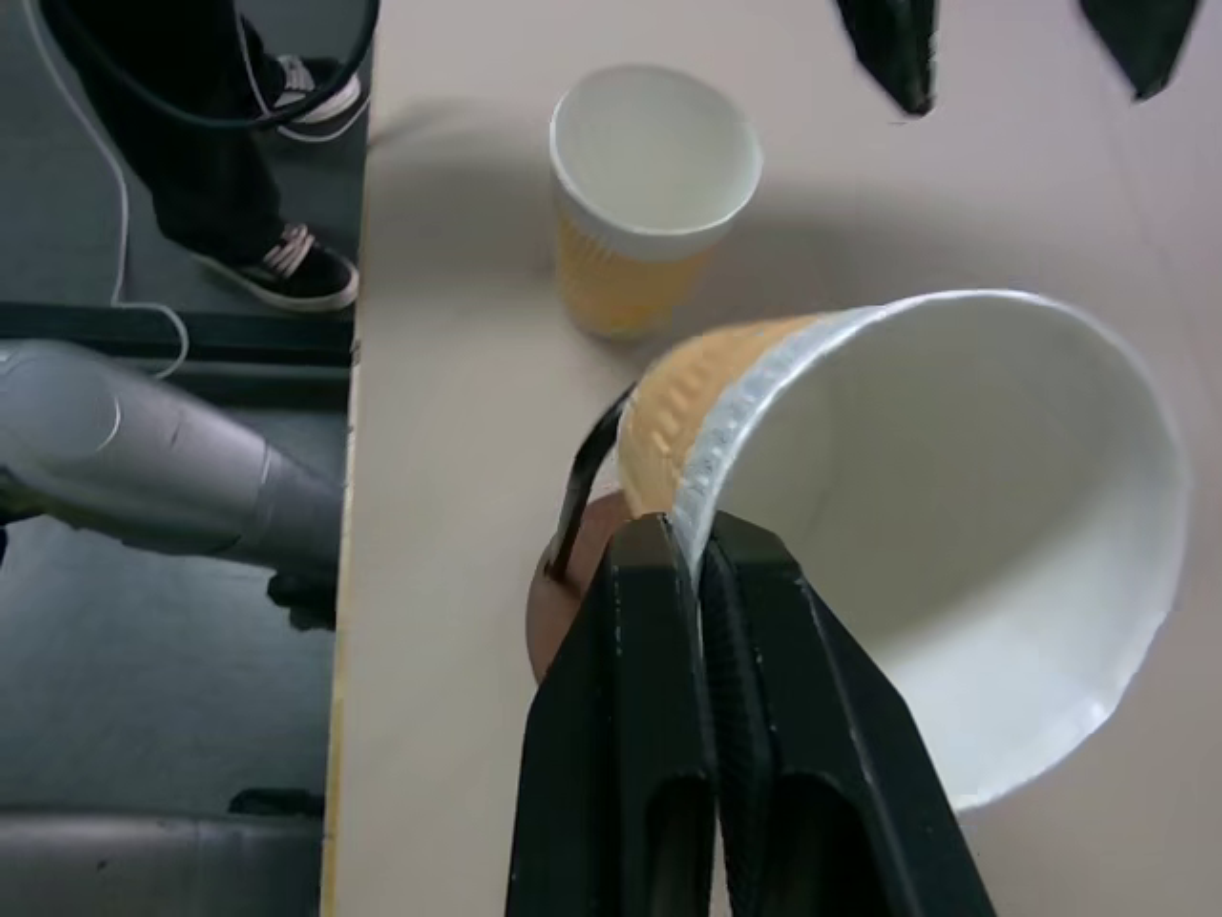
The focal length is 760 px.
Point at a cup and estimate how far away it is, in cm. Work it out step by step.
Pixel: (655, 153)
Opposite edges: (655, 67), (655, 325)
Size in the image = 325 - 67 = 258 px
Real size: about 9.6 cm
Depth = focal length * real size / size in the image = 760 * 9.6 / 258 = 28.3 cm
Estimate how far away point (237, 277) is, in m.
1.11
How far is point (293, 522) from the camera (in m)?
0.52
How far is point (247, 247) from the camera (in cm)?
105.0
